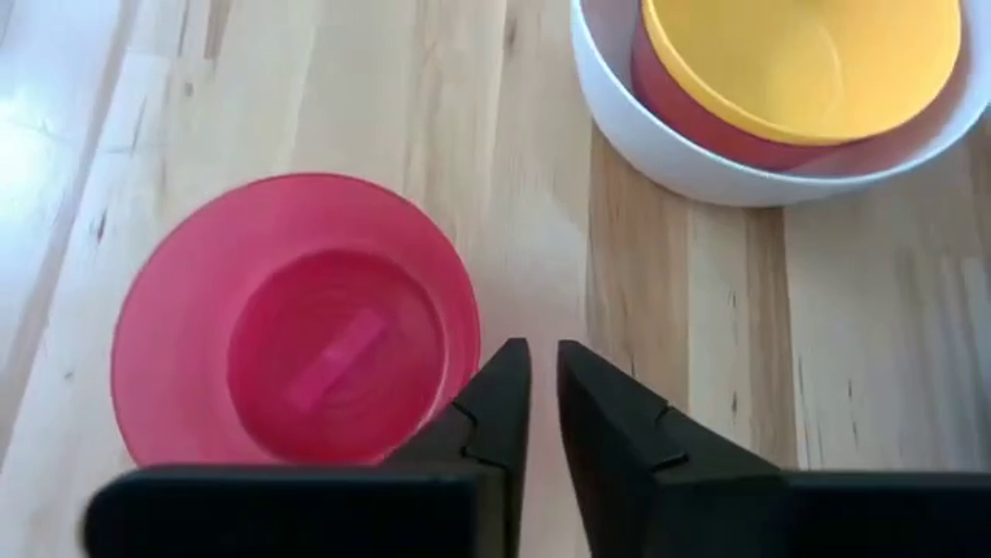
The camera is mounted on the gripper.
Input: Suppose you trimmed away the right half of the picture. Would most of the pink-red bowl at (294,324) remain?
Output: yes
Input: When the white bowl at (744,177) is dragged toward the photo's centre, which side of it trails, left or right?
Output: right
